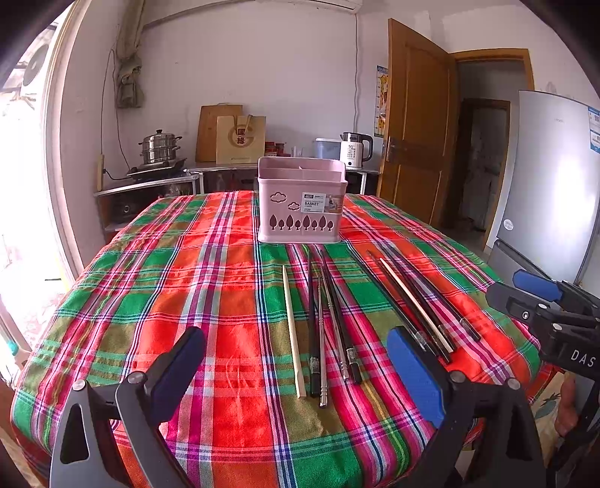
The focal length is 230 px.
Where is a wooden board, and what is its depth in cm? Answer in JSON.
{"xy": [209, 112], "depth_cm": 131.2}
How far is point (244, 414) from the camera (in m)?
0.141
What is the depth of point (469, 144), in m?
2.414
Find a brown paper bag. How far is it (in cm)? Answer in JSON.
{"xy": [240, 134], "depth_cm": 124.4}
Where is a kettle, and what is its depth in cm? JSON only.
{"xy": [351, 155], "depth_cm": 128.3}
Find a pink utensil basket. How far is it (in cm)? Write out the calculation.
Location: (300, 192)
Edges: (259, 199), (342, 202)
Span in the image = √((342 - 259)² + (202 - 199)²) = 83 px
Actual span ≈ 13.8 cm
Distance from the camera = focal length · actual span / span in the image = 230 · 13.8 / 83 = 38.2 cm
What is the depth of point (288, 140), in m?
1.568
